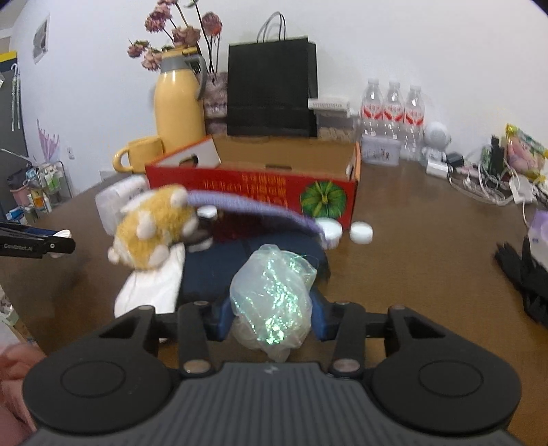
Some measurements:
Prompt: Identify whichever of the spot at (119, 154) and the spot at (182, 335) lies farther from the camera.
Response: spot at (119, 154)

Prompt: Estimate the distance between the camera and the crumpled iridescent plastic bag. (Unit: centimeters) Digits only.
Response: 12.5

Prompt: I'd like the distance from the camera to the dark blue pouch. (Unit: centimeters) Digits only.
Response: 22.4

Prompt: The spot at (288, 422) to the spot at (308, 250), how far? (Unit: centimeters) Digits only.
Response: 20.7

